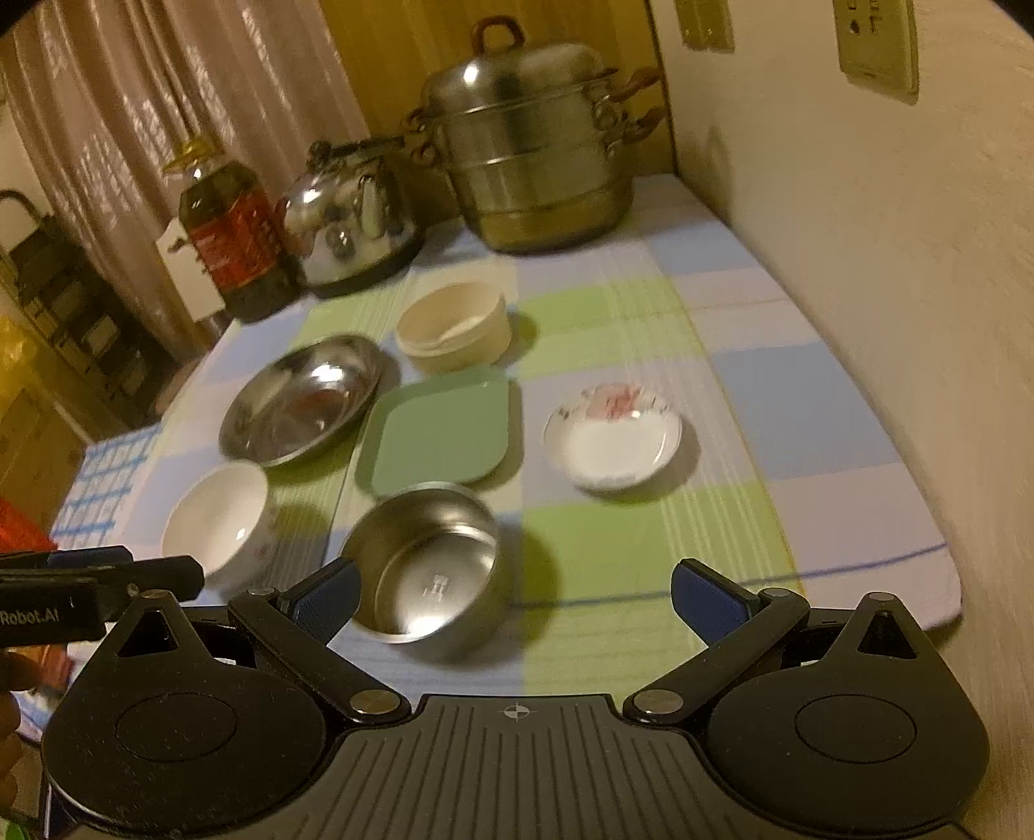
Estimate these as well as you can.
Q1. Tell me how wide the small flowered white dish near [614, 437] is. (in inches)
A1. 3.8 in.

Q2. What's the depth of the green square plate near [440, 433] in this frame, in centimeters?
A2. 42.6 cm.

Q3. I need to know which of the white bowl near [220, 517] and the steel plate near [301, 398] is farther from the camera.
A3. The steel plate.

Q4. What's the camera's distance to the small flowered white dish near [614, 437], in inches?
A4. 14.8 in.

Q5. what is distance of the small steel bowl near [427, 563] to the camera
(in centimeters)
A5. 33.7 cm.

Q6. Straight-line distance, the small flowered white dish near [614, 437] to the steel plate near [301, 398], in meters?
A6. 0.372 m.

